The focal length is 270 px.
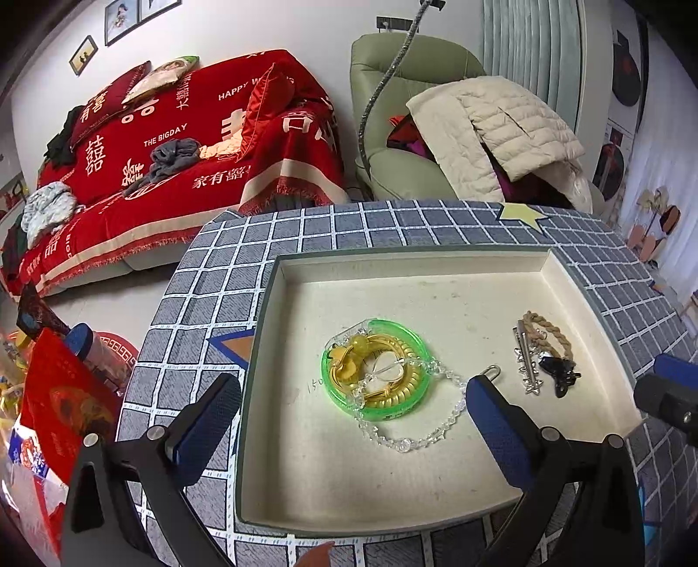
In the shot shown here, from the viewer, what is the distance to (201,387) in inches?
7.04

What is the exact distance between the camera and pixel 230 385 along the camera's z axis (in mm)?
97

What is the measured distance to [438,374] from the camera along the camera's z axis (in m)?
0.181

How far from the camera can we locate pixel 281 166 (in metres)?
0.732

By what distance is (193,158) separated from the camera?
929 mm

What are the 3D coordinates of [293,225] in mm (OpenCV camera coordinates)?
(-75, -93, 331)

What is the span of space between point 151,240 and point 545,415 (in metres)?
1.201

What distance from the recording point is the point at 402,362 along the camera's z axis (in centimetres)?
17.4

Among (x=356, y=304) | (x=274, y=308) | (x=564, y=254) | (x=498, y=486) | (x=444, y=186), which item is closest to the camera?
(x=498, y=486)

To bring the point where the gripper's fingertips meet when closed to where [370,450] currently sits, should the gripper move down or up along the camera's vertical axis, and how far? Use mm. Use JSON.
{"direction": "down", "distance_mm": 59}

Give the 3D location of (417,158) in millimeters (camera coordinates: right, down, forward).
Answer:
(179, -384, 652)

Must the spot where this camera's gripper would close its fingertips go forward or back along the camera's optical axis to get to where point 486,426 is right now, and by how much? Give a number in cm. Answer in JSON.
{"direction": "back", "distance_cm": 4.7}

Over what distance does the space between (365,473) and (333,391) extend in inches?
2.23

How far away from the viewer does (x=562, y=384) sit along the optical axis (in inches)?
6.06

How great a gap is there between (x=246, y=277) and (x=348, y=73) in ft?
4.913

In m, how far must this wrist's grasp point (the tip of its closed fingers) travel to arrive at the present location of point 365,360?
0.060

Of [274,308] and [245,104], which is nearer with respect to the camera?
[274,308]

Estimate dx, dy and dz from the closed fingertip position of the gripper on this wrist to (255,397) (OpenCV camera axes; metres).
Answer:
(-0.059, 0.026, 0.020)

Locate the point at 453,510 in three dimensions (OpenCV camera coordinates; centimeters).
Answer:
(6.0, 12.6, 11.5)

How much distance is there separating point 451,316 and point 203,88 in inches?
62.45

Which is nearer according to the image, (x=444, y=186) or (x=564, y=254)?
(x=564, y=254)

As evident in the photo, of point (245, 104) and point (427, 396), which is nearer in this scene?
point (427, 396)

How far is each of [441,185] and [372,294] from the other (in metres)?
0.447

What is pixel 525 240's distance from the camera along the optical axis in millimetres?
305

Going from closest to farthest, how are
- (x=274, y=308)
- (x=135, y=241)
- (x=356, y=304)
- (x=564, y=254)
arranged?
(x=274, y=308) < (x=356, y=304) < (x=564, y=254) < (x=135, y=241)

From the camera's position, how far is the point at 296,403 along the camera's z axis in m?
0.171

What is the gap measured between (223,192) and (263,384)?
0.830 m
